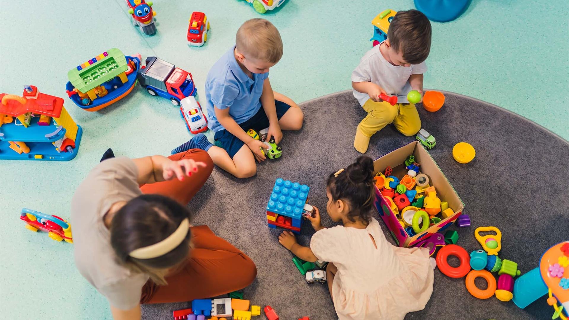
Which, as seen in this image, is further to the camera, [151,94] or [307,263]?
[151,94]

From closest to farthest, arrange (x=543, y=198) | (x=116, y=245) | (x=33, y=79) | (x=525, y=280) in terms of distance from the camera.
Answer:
(x=116, y=245)
(x=525, y=280)
(x=543, y=198)
(x=33, y=79)

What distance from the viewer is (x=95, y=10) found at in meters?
1.79

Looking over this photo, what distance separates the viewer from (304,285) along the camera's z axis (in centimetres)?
123

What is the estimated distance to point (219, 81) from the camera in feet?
3.92

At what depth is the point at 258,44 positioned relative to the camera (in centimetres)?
109

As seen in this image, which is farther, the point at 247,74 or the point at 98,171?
the point at 247,74

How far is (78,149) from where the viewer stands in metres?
1.47

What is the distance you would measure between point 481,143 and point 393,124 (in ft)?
0.98

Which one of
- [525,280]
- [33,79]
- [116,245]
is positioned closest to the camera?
[116,245]

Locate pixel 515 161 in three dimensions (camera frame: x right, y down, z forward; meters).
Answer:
(0.77, 0.00, 1.42)

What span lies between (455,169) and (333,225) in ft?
1.50

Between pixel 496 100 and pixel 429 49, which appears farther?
pixel 496 100

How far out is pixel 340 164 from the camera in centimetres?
143

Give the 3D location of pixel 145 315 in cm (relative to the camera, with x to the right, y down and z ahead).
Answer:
(-39, 44, 120)

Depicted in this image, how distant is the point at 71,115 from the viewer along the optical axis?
154cm

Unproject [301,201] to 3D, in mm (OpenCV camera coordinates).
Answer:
(48, 116, 1193)

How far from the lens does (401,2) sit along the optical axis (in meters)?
1.79

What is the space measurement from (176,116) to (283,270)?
68 cm

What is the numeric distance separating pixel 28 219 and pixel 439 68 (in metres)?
1.50

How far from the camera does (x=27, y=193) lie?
4.58 feet

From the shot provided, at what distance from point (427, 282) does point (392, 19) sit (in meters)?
0.78

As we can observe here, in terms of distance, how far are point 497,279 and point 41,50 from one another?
1.82m
